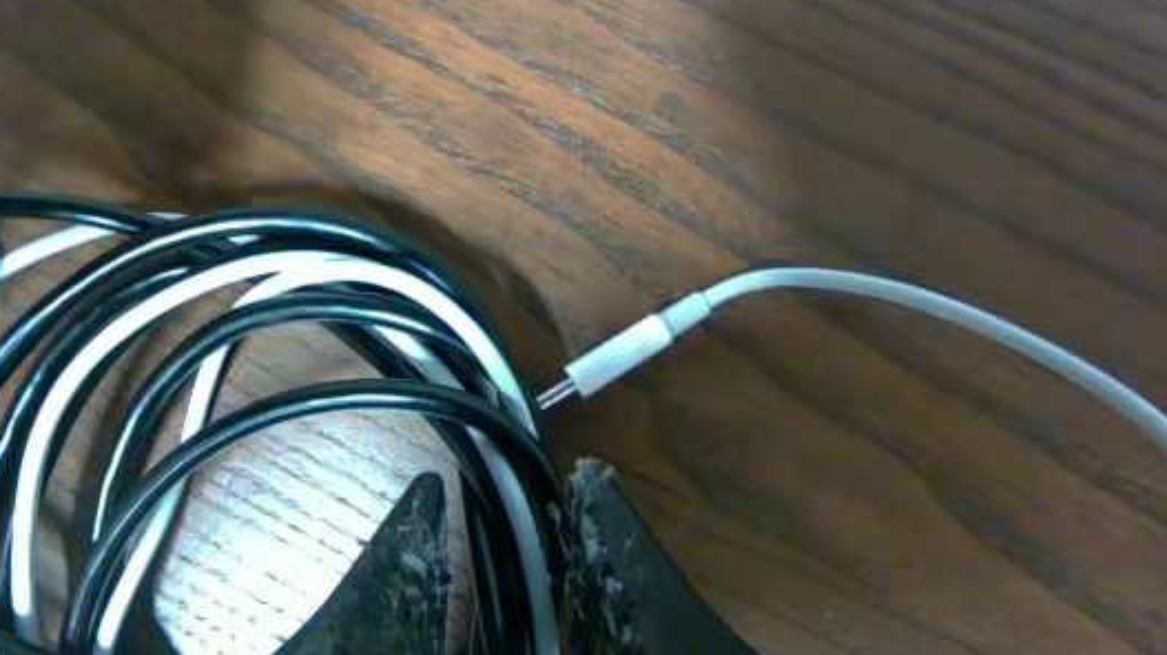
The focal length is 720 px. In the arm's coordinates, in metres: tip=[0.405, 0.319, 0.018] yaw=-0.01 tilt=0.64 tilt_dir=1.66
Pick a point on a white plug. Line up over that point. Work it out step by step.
White plug: pixel (616, 366)
Where the gripper would land: (498, 542)
Offset right in the image ≈ 0.019 m
Offset up in the image ≈ 0.027 m
Image right, in the arm's axes = (cos(yaw), sin(yaw)) = (cos(-0.01), sin(-0.01)) = (1.000, -0.010)
Image up, in the arm's axes = (-sin(yaw), cos(yaw)) = (0.010, 1.000)
Move = offset right * image right + offset up * image up = 0.019 * (1.000, -0.010) + 0.027 * (0.010, 1.000) = (0.019, 0.027) m
Target = tip + move = (0.405, 0.319) + (0.019, 0.027) = (0.424, 0.346) m
Distance to move = sqrt(0.019^2 + 0.027^2) = 0.033 m
Lined up to begin with (within 0.02 m)? 0.033 >= 0.02, so no
